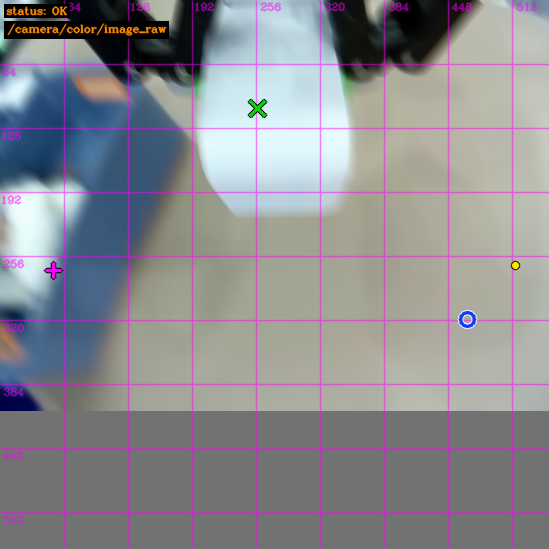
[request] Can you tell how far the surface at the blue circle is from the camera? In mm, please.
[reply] Approx. 184 mm
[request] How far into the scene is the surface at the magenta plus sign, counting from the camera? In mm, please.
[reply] Approx. 175 mm
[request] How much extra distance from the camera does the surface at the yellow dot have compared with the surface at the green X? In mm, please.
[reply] Approx. 88 mm
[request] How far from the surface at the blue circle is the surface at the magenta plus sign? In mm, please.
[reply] Approx. 279 mm
